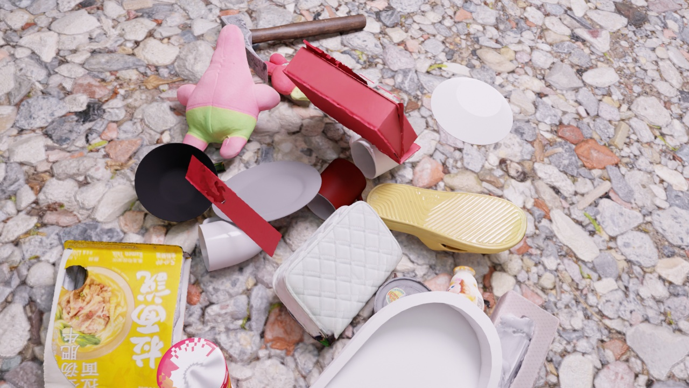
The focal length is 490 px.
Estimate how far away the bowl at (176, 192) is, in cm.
79.1
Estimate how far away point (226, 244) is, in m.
0.735
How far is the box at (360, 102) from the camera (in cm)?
85.2
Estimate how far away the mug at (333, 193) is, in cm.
82.9
